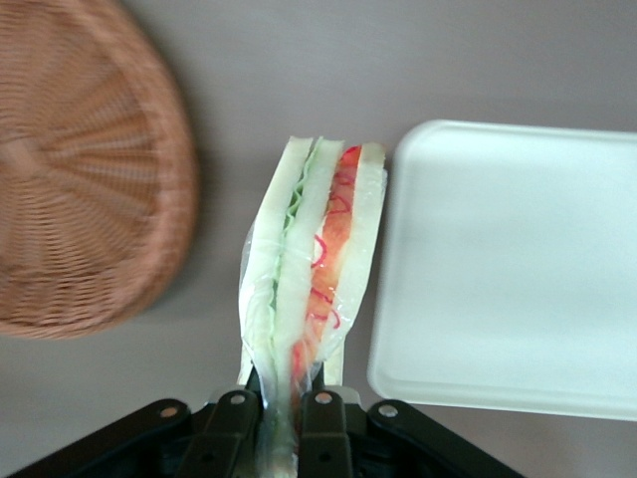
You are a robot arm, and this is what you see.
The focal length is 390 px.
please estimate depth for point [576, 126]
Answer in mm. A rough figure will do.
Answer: roughly 293 mm
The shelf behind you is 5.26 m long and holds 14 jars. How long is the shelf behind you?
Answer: 5.26 m
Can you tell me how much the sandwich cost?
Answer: I can't tell the sandwich's price from what I see.
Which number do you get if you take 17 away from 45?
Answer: 28
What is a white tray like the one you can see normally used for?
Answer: It is normally used for holding, carrying or serving things such as food.
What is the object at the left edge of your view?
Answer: A round woven basket
